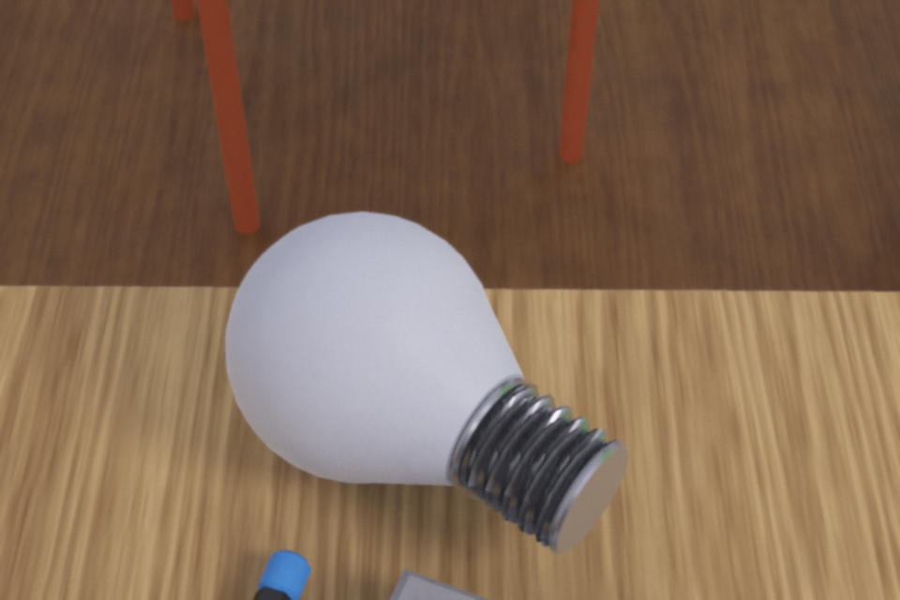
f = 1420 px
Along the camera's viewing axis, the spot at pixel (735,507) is 0.304 metres out.
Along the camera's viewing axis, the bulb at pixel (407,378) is 0.269 metres out.
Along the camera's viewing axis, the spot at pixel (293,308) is 0.272 metres out.
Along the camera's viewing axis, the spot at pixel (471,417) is 0.272 metres out.
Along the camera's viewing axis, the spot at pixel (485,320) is 0.282 metres out.
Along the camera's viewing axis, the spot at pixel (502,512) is 0.272 metres out.
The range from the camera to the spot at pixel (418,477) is 0.280 metres.
